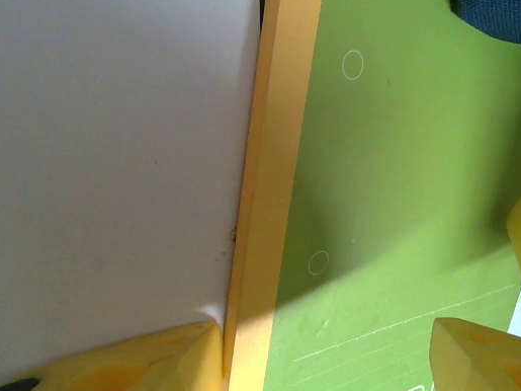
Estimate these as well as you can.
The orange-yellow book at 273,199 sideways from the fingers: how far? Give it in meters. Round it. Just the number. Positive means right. -0.01
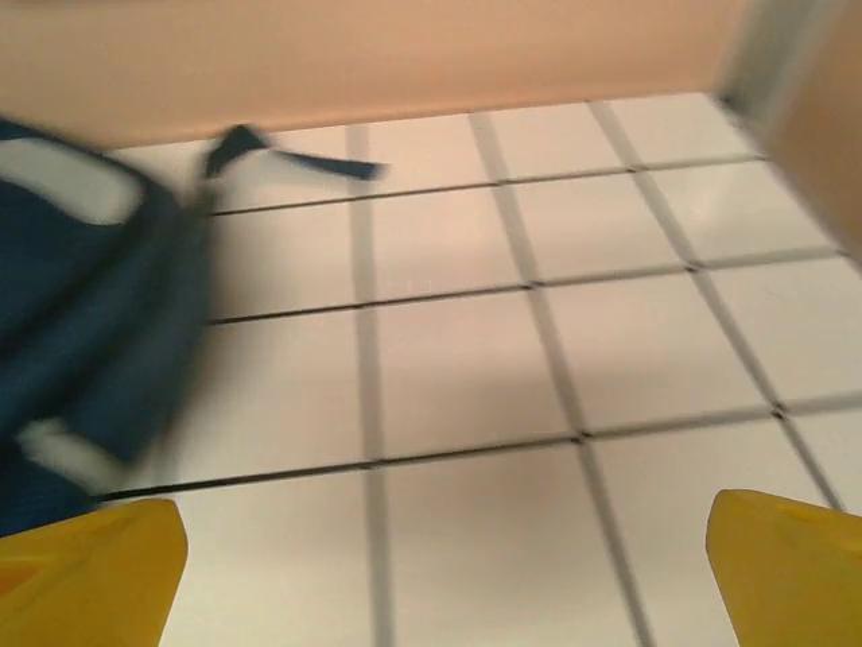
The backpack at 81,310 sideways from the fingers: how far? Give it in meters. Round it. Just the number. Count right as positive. -0.16
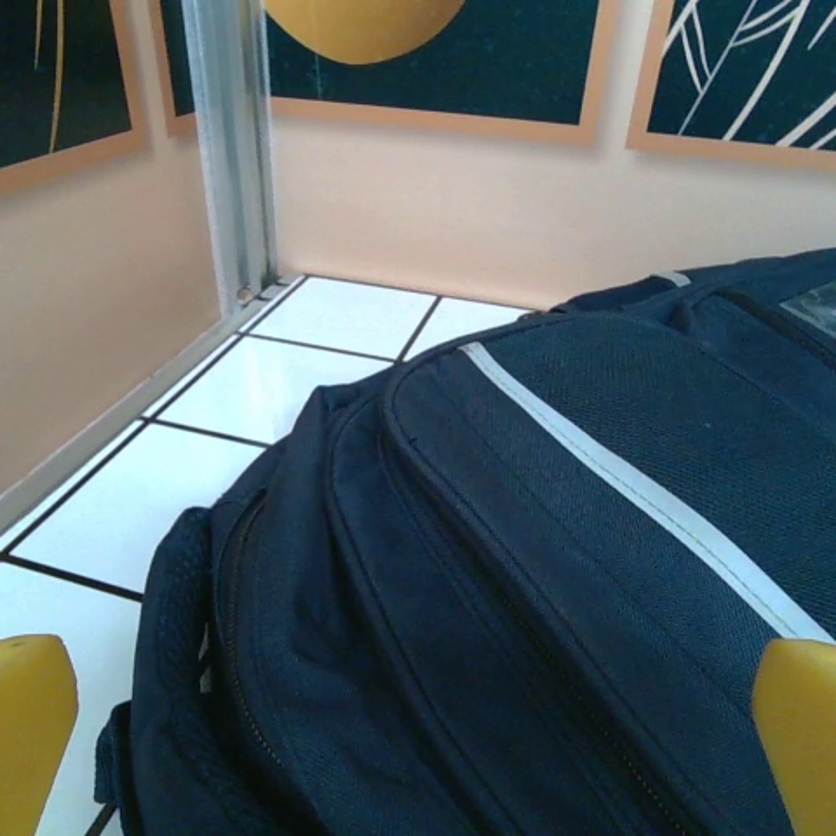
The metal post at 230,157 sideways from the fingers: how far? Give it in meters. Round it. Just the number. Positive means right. -0.12
